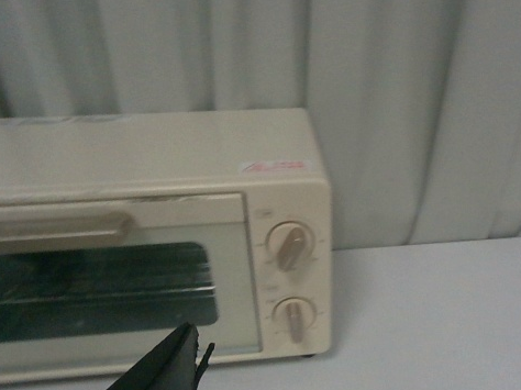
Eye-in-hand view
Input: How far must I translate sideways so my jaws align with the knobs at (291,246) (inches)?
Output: The lateral move that lines the hand up with the knobs at (291,246) is 1.2 inches to the left.
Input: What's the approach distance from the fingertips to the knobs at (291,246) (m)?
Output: The knobs at (291,246) lies ahead of the gripper tips, along the gripper axis, by 0.204 metres.
